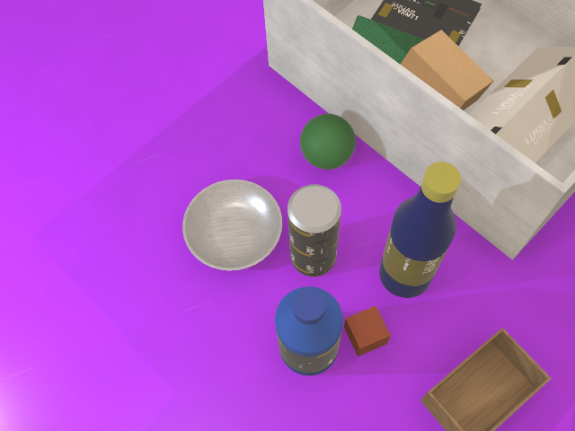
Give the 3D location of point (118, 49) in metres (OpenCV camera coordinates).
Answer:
(-0.231, -0.227, 0.906)

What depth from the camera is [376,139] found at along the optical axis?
0.805 m

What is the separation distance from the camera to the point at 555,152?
0.816 meters

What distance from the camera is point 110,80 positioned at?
885 mm

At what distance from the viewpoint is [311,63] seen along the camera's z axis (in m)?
0.796

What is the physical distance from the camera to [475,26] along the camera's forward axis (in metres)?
0.902

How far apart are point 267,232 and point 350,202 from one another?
0.355ft

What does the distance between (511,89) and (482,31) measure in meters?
0.159

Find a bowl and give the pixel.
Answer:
(232, 224)

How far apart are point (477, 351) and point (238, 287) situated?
0.881 feet

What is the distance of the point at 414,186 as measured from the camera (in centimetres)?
80.5

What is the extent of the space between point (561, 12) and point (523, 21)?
0.063m

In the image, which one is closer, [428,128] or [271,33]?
[428,128]

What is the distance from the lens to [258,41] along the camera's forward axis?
2.970 feet

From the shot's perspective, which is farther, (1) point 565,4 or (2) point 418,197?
(1) point 565,4

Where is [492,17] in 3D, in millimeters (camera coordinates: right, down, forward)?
(281, -271, 908)

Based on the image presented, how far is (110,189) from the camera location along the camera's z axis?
0.815 metres

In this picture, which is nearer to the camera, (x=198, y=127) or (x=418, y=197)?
(x=418, y=197)
